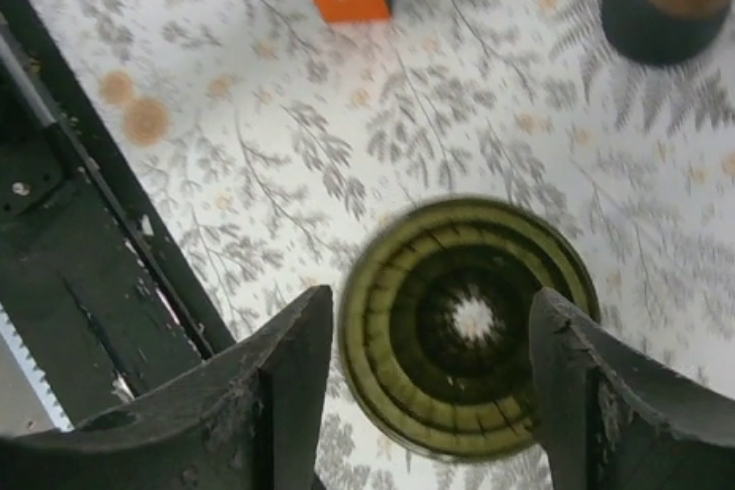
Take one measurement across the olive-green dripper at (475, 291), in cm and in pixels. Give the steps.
Actual size ≈ 10.4 cm
Opposite edges: (399, 441), (518, 208)
Apparent size = √((518 − 399)² + (441 − 208)²) = 262 px
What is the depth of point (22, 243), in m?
0.49
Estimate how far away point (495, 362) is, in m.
0.30
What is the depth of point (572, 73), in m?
0.47
